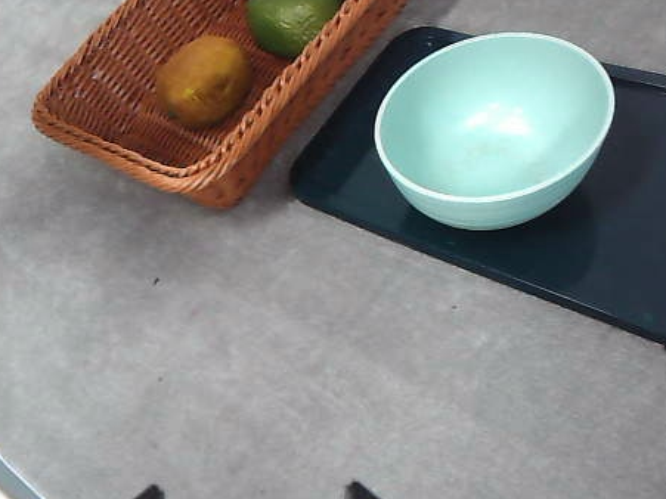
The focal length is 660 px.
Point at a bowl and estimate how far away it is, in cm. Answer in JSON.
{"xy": [493, 127], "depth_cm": 40.7}
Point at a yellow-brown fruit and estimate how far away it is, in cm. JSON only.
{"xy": [203, 77], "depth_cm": 45.9}
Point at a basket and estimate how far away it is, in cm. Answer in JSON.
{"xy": [152, 118], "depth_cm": 53.0}
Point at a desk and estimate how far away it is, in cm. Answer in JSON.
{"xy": [254, 365], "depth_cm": 39.9}
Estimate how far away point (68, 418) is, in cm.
42.5
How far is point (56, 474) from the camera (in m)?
0.41
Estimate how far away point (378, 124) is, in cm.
37.0
